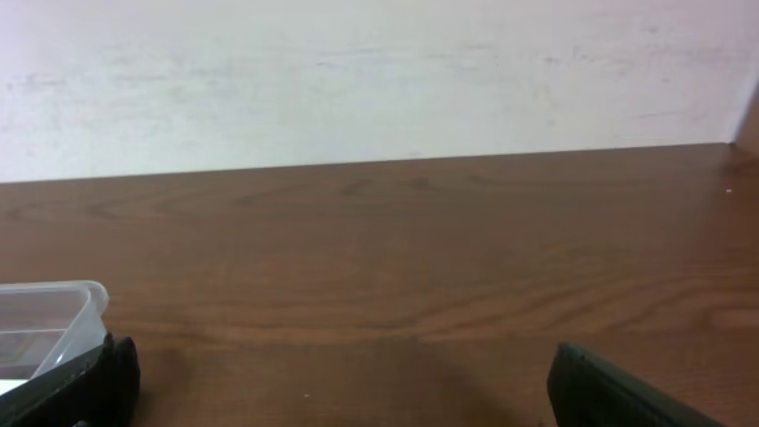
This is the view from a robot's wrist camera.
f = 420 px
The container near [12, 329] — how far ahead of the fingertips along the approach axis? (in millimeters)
About 135 millimeters along the axis.

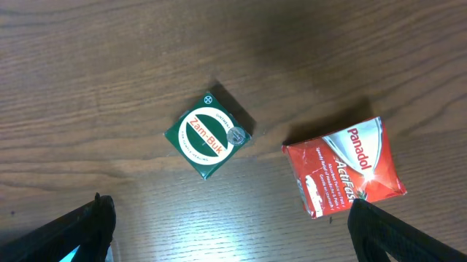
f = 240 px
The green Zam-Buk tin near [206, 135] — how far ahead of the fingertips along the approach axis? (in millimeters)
About 135 millimeters along the axis.

